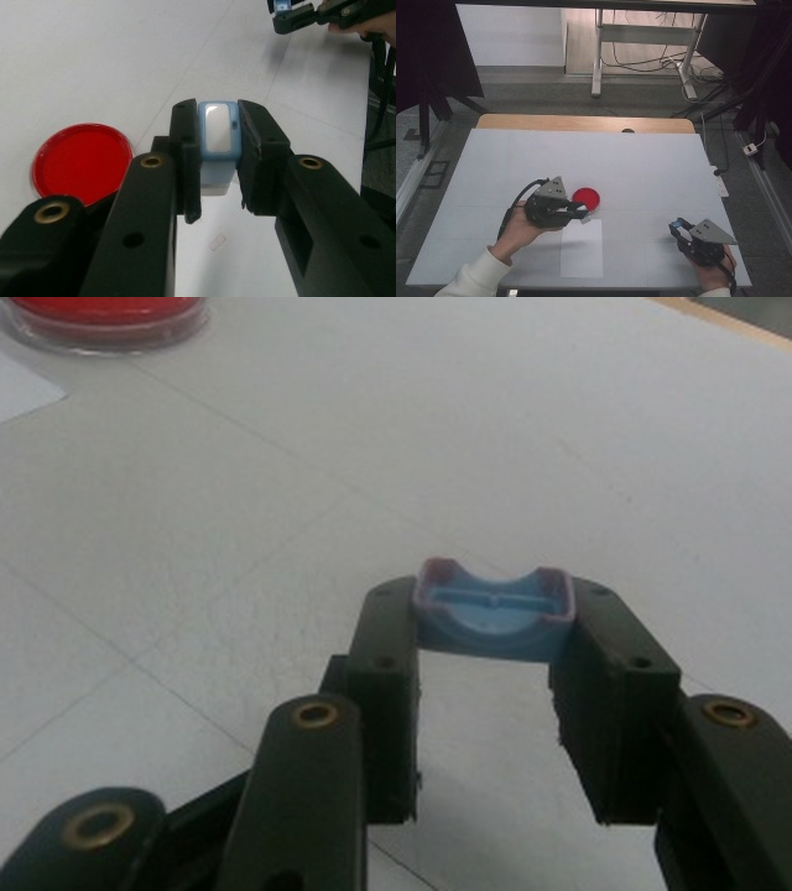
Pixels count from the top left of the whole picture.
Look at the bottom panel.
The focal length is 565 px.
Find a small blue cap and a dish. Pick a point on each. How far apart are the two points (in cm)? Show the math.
Small blue cap: at (493, 606), depth ≈ 8.1 cm
Dish: at (101, 308), depth ≈ 22.2 cm
Offset across the image ≈ 18.2 cm
Depth offset = 22.2 - 8.1 = 14.1 cm
Total distance = √(offset across the image² + depth offset²) = √(18.2² + 14.1²) = 23.0 cm
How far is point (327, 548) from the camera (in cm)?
17.7
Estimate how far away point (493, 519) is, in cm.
19.9
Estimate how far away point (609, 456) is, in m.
0.240
